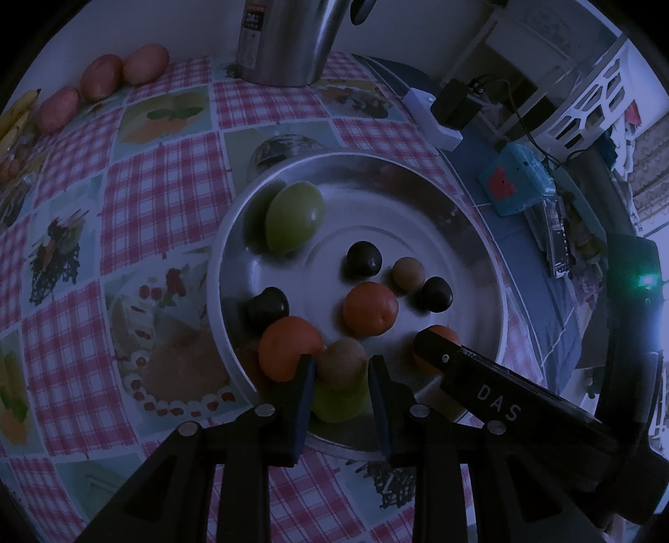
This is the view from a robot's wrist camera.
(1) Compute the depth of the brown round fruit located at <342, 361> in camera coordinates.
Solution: About 120 millimetres.
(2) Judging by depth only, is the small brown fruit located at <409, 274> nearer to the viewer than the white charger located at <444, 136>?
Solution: Yes.
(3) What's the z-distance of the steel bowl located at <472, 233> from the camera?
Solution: About 214 millimetres.
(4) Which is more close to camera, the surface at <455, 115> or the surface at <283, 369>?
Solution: The surface at <283, 369>.
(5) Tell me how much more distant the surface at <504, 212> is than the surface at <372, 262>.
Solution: About 103 millimetres.
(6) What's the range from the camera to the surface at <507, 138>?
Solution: About 388 millimetres.
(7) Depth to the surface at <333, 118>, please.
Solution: About 244 millimetres.
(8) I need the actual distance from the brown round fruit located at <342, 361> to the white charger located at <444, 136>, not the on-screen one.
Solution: About 317 millimetres.
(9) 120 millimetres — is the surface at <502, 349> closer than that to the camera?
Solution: No.
